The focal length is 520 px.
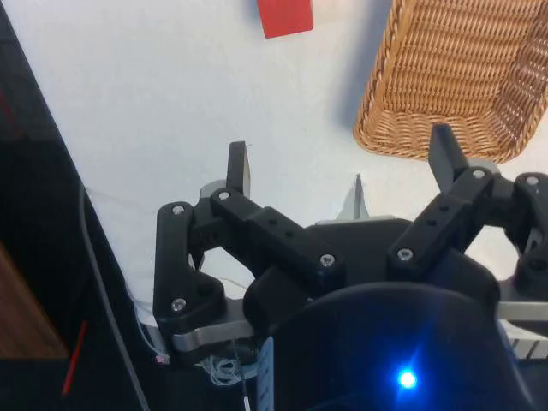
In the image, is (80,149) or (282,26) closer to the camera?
(282,26)

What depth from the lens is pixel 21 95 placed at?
1.180m

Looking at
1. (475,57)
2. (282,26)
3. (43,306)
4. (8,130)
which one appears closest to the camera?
(282,26)

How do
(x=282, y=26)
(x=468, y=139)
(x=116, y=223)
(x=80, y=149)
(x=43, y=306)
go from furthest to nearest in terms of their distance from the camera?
(x=43, y=306), (x=116, y=223), (x=80, y=149), (x=468, y=139), (x=282, y=26)

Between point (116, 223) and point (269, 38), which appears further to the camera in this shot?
point (116, 223)

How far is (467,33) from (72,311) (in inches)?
38.27

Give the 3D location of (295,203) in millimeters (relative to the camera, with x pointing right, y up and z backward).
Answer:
(29, 16, -742)

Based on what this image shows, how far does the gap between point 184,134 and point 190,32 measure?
136 mm

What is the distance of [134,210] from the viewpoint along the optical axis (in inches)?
29.92

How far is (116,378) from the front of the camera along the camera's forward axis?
44.49 inches

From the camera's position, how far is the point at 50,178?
1.174 meters

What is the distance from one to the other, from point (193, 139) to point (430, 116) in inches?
11.49

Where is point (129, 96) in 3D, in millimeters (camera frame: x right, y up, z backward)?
(-173, 140, -620)

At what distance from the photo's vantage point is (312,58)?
0.580 meters

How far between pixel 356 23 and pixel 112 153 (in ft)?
1.144

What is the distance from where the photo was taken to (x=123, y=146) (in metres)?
0.675

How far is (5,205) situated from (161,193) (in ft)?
1.631

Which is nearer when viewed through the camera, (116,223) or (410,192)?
(410,192)

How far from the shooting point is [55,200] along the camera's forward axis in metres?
1.165

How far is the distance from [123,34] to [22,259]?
2.143ft

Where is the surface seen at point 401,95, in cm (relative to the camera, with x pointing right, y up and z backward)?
(14.3, 13.6, -59.5)

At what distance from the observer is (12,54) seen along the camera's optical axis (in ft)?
3.665

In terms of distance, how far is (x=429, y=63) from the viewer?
0.566 m
